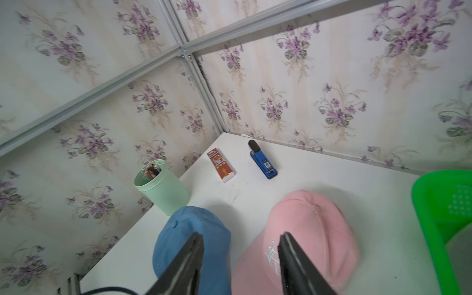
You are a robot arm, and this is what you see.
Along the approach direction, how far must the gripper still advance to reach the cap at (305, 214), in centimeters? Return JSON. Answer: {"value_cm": 16.0}
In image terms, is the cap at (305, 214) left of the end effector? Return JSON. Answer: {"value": false}
